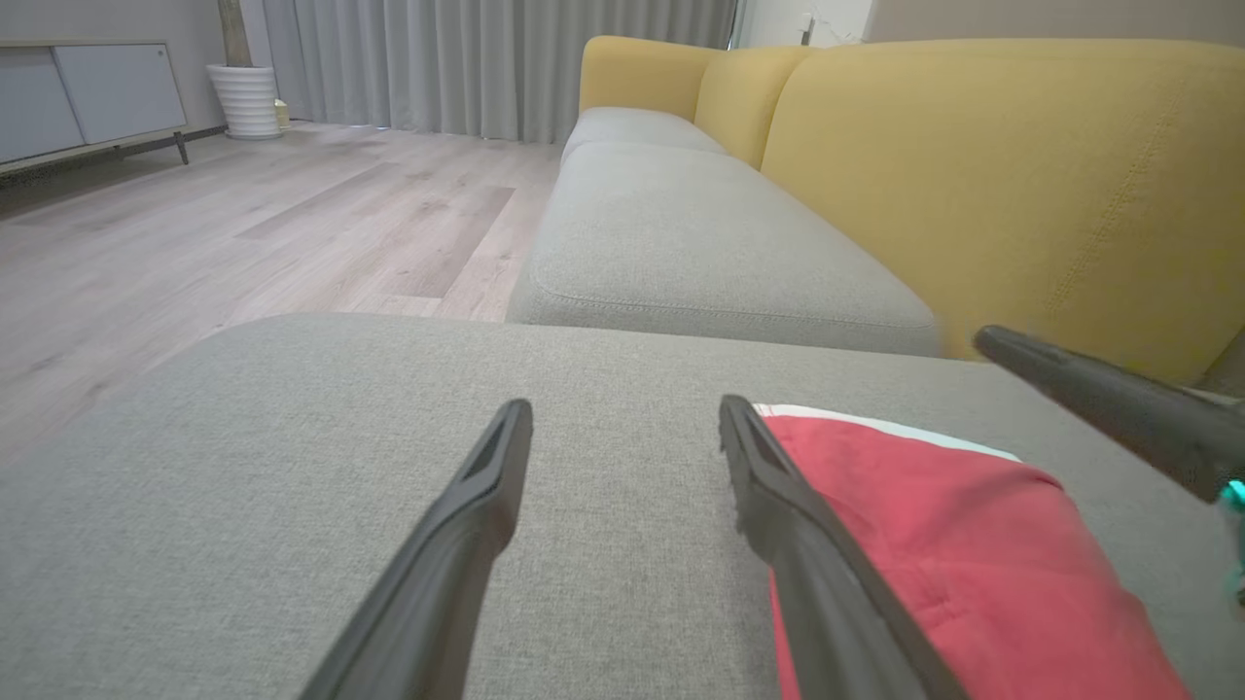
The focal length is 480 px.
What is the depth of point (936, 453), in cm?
21.1
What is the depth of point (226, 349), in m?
0.34
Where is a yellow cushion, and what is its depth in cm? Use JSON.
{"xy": [1022, 166], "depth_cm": 56.0}
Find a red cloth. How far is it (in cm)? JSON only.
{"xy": [961, 521], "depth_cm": 18.7}
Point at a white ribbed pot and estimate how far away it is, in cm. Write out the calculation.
Position in the image: (244, 86)
Edges: (221, 104), (276, 97)
Apparent size = sqrt((276 - 221)^2 + (104 - 97)^2) = 55 px
Real size: about 28.4 cm
Depth = focal length * real size / apparent size = 480 * 28.4 / 55 = 247.9 cm
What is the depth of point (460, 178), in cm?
233.5
